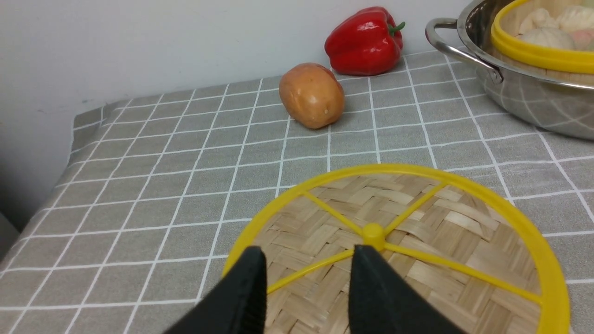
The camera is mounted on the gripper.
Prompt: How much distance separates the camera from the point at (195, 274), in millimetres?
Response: 315 mm

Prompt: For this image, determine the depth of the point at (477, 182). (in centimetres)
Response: 33.5 cm

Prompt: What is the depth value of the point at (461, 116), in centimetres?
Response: 40.6 cm

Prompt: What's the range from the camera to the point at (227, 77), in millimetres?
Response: 562 mm

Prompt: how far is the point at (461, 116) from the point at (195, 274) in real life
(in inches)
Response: 11.2 in

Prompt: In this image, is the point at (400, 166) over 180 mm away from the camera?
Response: Yes

